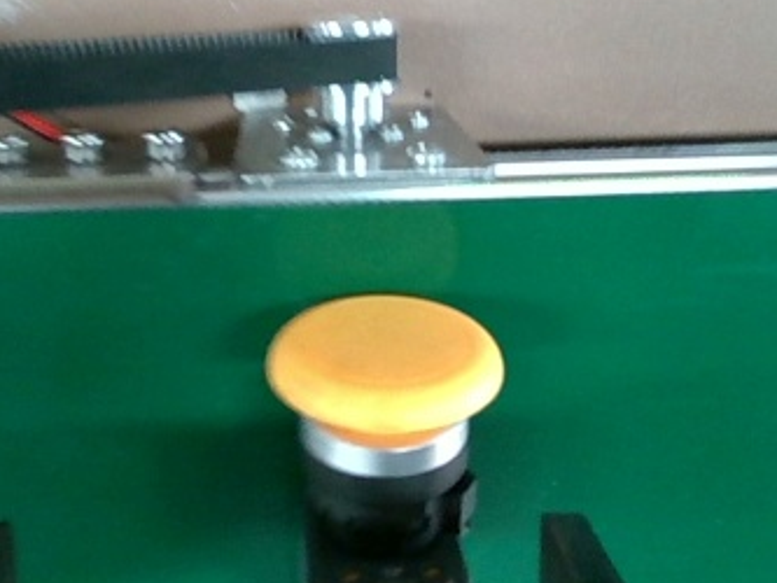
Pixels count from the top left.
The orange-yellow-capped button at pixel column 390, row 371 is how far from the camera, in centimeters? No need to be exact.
16
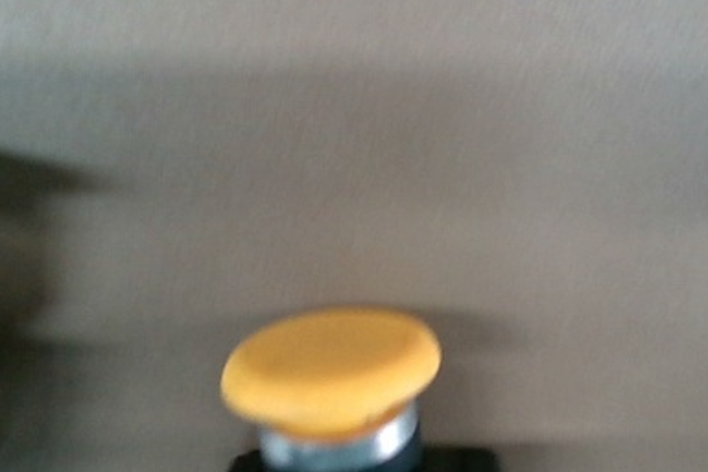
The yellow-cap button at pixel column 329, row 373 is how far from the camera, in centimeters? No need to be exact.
12
